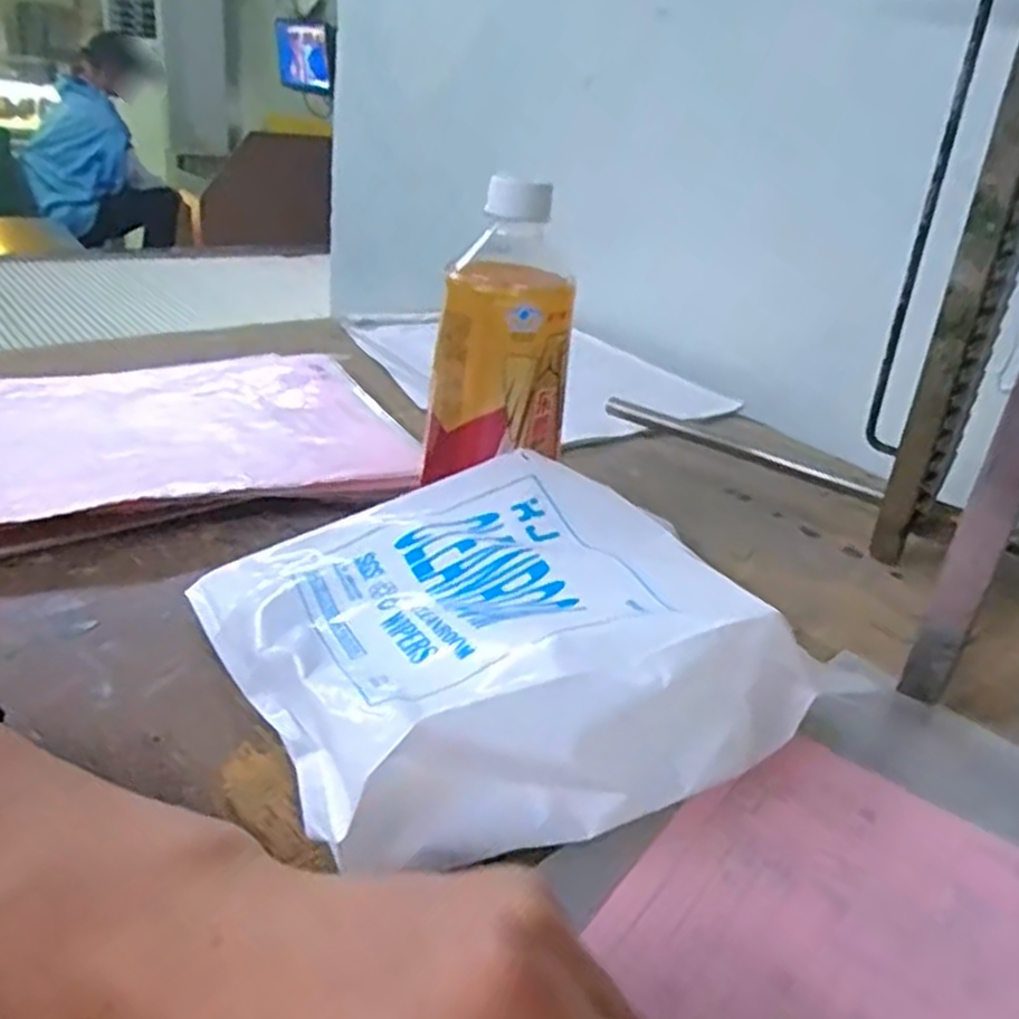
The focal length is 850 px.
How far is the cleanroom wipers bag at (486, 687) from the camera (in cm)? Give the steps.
Endpoints: (301, 815), (789, 621)
Actual span ≈ 20.9 cm
Apparent span = √((789 - 301)² + (815 - 621)²) = 525 px
Depth = focal length × actual span / apparent span = 850 × 20.9 / 525 = 33.8 cm
